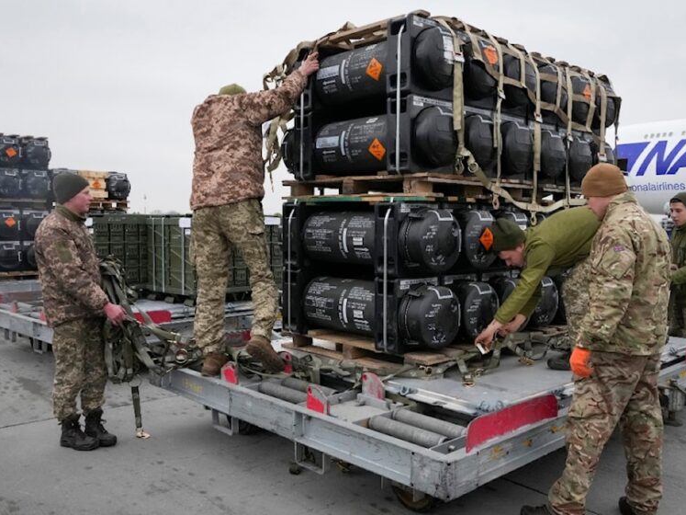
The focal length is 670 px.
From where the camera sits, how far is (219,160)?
17.1 ft

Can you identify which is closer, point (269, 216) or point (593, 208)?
point (593, 208)

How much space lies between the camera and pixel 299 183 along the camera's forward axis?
565 cm

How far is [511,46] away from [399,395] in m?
3.13

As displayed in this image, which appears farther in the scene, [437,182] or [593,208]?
[437,182]

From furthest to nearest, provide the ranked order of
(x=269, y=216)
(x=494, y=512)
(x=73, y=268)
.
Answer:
(x=269, y=216)
(x=73, y=268)
(x=494, y=512)

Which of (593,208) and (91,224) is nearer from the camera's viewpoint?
(593,208)

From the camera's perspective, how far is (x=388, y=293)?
4.76m

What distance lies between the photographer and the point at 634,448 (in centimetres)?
386

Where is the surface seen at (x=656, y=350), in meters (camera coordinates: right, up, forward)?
(1.75, -0.52, 3.72)

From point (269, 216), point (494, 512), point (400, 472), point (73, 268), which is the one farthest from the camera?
point (269, 216)

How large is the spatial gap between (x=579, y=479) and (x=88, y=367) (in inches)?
147

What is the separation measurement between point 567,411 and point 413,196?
1766 mm

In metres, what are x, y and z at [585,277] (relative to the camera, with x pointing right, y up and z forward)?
(2.00, -0.16, 5.48)

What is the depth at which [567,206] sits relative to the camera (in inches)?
242

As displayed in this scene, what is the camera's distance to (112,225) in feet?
31.3

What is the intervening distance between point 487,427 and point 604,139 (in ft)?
13.6

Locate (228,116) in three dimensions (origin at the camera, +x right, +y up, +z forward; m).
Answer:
(-0.90, 1.11, 5.23)

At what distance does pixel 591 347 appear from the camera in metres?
3.63

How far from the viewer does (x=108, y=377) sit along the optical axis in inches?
212

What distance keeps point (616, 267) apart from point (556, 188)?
8.62 ft

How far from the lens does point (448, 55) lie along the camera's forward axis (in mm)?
4784

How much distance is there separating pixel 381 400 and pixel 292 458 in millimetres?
1064
